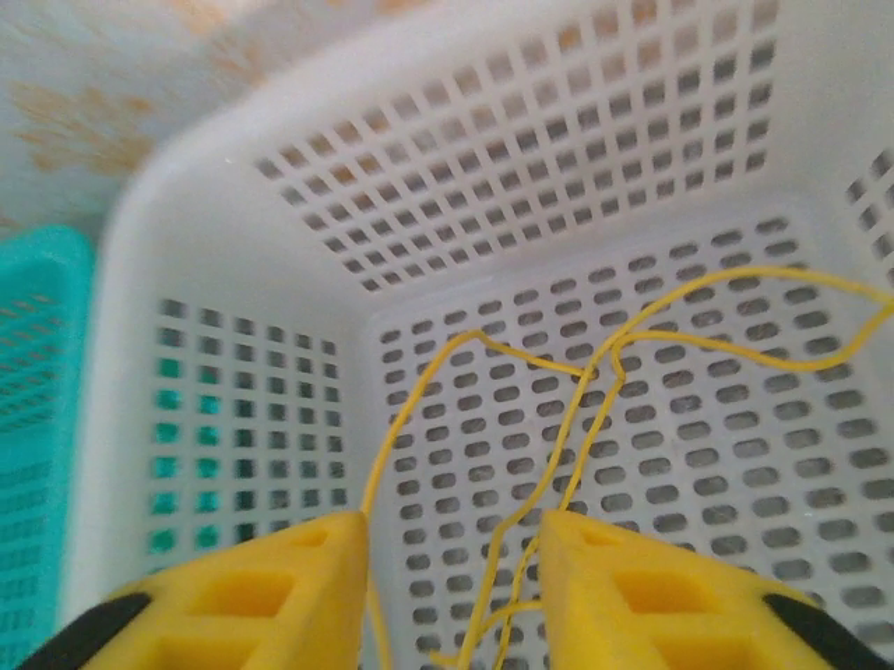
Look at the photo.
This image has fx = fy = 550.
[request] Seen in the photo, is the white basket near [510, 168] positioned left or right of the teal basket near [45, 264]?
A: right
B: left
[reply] A
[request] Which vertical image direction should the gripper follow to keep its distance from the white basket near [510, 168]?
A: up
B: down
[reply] B
